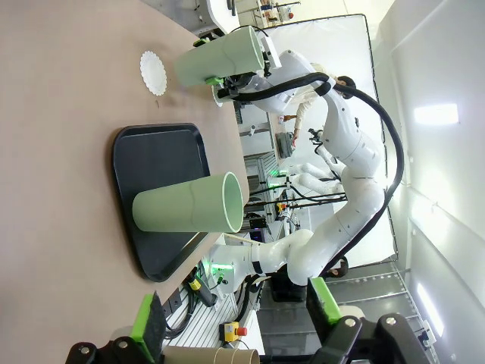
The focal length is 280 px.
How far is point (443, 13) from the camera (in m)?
1.998
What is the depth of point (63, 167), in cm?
27.9
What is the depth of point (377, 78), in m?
3.717
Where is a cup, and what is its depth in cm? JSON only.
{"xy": [204, 205], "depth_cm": 35.2}
